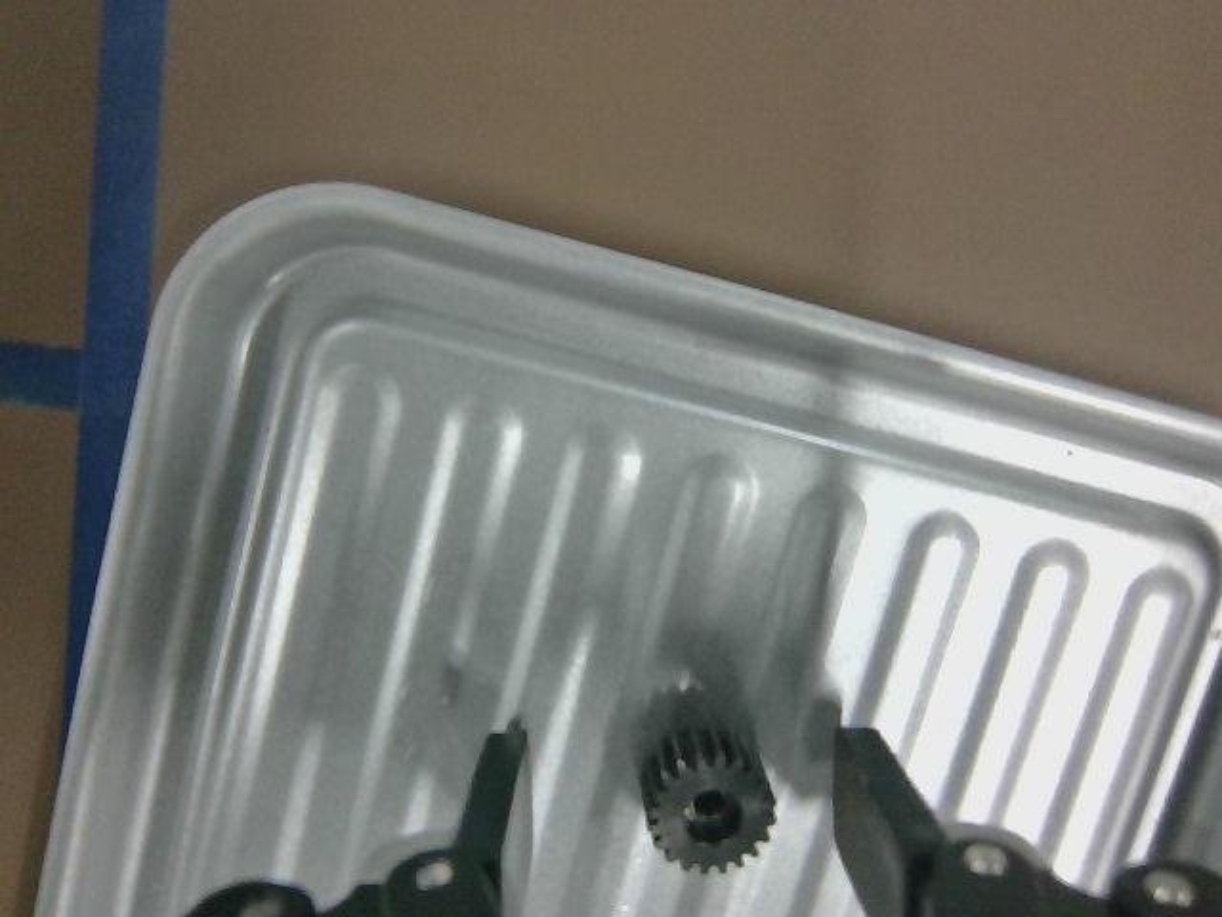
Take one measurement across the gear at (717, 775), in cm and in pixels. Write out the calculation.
Real size ≈ 2.0 cm
Opposite edges: (644, 800), (758, 762)
Apparent size = sqrt((758 - 644)^2 + (800 - 762)^2) = 120 px
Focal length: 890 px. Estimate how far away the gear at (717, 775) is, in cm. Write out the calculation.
Depth = focal length * real size / apparent size = 890 * 2.0 / 120 = 14.8 cm
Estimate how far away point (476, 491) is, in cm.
15.0
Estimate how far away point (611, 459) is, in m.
0.150
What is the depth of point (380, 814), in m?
0.156
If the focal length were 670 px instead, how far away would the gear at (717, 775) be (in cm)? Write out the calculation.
Depth = focal length * real size / apparent size = 670 * 2.0 / 120 = 11.2 cm
